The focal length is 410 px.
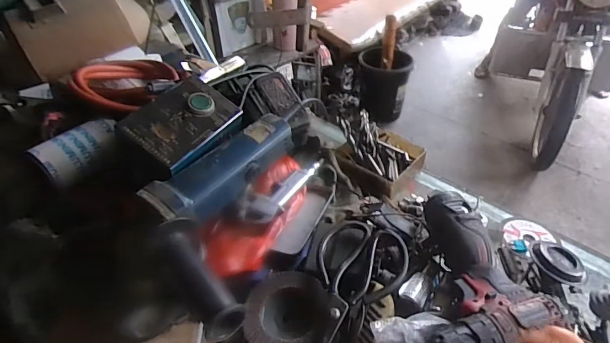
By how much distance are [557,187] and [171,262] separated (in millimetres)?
1988

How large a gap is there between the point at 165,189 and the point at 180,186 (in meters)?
0.017

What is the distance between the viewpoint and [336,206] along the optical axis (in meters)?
0.557

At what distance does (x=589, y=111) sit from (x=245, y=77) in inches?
97.48

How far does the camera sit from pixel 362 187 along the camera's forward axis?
0.586 m

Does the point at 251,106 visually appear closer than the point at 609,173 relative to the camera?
Yes

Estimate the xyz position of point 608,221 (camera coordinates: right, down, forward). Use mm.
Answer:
(1337, 220, 1787)

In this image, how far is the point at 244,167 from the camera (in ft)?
1.633

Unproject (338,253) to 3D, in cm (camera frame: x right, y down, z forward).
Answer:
(3.9, 9.5, 46.9)

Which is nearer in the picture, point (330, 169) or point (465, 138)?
point (330, 169)

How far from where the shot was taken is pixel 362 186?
1.925 feet

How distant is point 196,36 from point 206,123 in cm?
69.8

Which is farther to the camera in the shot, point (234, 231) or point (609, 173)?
point (609, 173)

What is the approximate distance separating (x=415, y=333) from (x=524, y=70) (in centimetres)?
221.3

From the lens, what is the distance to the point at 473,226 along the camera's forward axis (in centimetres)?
46.9

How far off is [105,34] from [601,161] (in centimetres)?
228.7

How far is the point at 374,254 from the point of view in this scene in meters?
0.454

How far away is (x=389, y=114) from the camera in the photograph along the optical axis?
2332 millimetres

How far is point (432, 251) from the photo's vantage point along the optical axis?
1.694ft

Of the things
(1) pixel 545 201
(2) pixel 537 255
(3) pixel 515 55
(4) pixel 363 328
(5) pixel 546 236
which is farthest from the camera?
(3) pixel 515 55

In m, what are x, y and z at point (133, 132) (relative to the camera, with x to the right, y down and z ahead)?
(-0.210, -0.048, 0.499)

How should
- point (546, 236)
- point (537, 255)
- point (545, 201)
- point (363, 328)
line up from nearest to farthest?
1. point (363, 328)
2. point (537, 255)
3. point (546, 236)
4. point (545, 201)

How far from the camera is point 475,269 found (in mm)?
437
